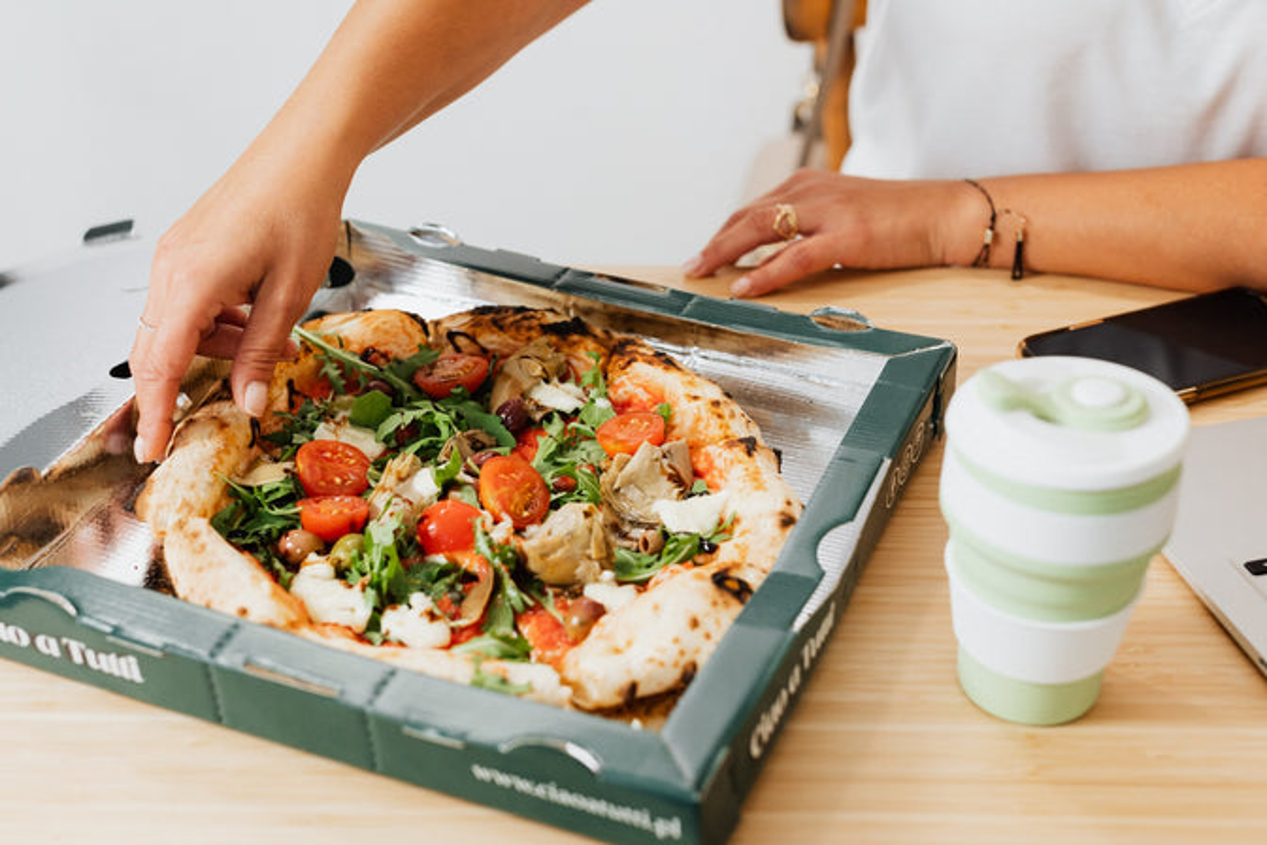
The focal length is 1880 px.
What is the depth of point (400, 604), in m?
0.840
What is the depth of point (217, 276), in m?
0.893
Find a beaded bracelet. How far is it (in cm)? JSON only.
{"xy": [992, 229], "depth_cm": 111.6}
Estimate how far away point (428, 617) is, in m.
0.826
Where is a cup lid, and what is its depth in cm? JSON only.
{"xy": [1068, 423], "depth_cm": 68.3}
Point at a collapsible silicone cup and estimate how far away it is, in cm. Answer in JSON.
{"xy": [1054, 523], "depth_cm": 68.2}
